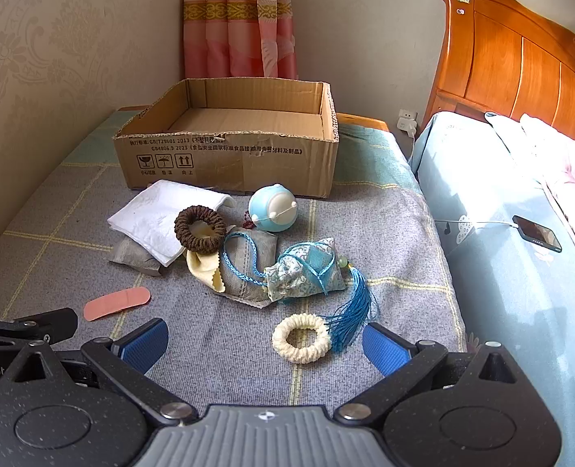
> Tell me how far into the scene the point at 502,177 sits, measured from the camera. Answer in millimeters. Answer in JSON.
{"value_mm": 702}
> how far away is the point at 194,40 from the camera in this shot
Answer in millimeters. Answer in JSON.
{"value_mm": 761}
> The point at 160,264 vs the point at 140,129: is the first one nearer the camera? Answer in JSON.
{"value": true}
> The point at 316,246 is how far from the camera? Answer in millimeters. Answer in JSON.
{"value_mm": 260}
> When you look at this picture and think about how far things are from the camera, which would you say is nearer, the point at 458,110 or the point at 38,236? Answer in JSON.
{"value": "point at 38,236"}
